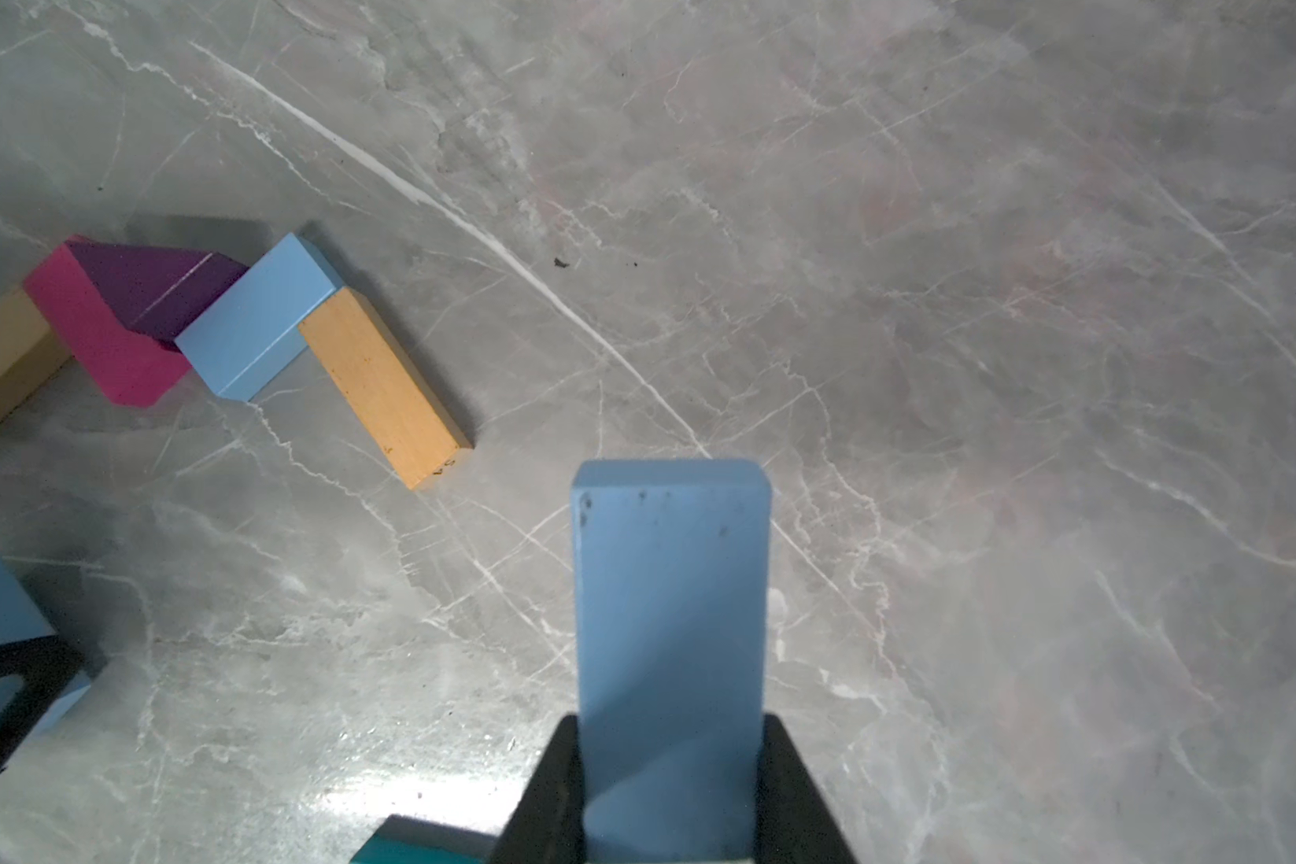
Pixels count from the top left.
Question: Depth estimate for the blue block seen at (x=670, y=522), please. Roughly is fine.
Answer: 8 centimeters

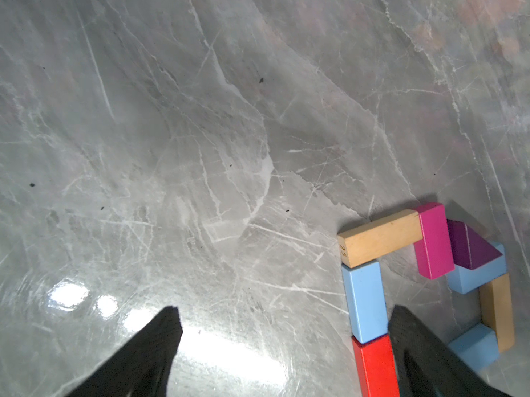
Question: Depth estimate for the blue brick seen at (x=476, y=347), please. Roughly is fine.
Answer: 24 centimeters

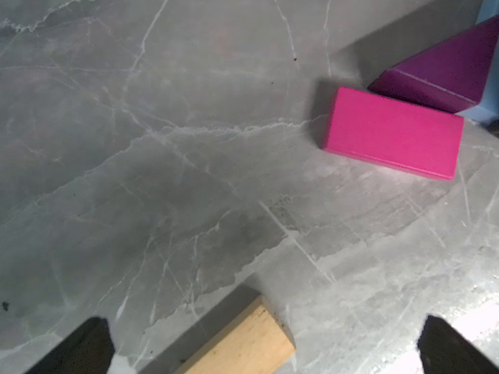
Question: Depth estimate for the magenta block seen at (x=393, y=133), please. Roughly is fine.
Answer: 15 centimeters

